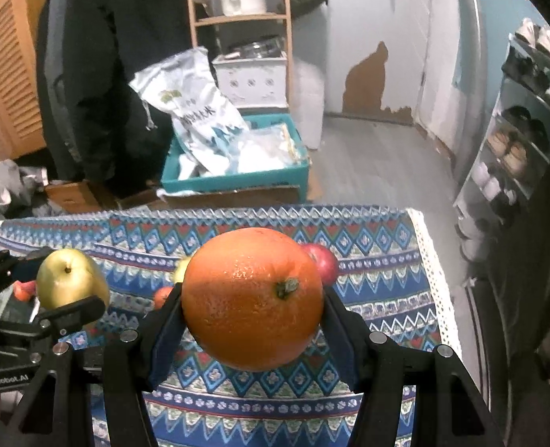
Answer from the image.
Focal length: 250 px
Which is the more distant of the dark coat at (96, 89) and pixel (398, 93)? Pixel (398, 93).
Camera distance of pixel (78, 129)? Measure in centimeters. Roughly 46.5 cm.
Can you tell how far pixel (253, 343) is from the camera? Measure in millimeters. Roughly 81 mm.
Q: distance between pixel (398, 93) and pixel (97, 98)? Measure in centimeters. Roughly 170.1 cm.
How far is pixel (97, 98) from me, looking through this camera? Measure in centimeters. Roughly 44.4 cm.
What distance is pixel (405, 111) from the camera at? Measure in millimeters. Roughly 1468 mm.
